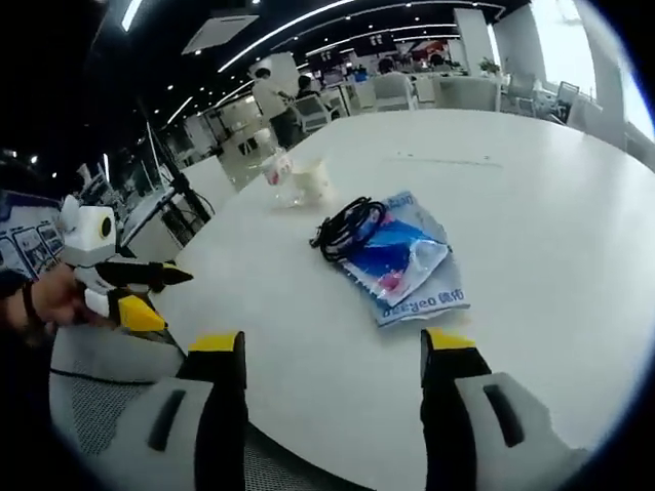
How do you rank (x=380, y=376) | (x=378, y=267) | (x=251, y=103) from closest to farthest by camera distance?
(x=380, y=376) → (x=378, y=267) → (x=251, y=103)

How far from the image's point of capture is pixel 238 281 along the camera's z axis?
0.345 metres

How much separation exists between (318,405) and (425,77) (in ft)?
12.316

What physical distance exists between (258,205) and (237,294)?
10.86 inches

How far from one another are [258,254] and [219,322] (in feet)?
0.465

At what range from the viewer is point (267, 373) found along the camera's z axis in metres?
0.215

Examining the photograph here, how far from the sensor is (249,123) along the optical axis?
4357 millimetres

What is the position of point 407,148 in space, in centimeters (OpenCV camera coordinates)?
(21.2, -26.0, 51.0)

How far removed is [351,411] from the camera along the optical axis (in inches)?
6.33

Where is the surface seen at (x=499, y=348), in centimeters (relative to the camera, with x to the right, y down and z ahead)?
(17.0, 10.4, 14.7)

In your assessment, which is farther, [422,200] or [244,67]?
[244,67]

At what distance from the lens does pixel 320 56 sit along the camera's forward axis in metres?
2.502

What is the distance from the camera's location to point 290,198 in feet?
1.528

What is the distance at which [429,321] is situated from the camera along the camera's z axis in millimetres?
201

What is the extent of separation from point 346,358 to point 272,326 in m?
0.108

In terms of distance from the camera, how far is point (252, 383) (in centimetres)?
20.8

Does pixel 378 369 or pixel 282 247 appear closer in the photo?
pixel 378 369

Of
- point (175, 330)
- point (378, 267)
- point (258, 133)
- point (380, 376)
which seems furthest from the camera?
point (258, 133)

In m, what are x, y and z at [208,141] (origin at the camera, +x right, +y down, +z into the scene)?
(-3.177, -2.740, 4.683)

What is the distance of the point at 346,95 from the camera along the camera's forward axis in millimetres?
3232

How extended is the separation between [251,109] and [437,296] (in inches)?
227.46

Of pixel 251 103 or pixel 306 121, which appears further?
pixel 251 103

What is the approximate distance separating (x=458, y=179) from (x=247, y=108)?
18.592ft
